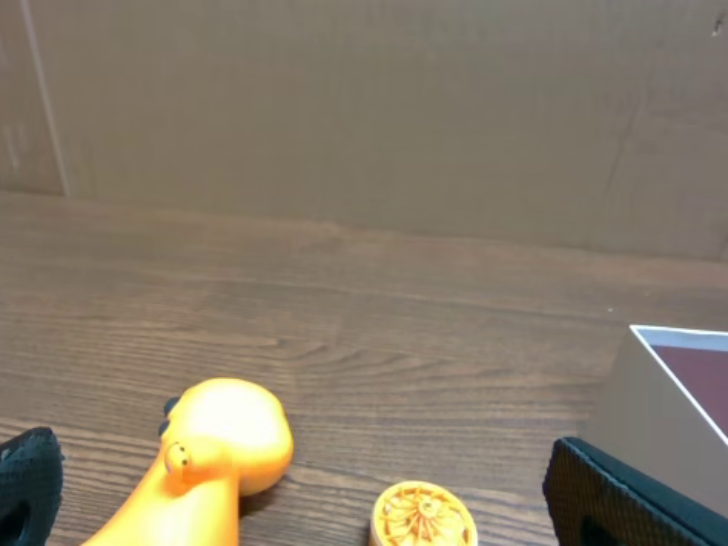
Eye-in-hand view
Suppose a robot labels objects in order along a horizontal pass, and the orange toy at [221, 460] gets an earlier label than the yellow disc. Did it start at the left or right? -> left
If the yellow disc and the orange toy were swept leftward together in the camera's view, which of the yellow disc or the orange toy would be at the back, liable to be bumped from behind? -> the yellow disc
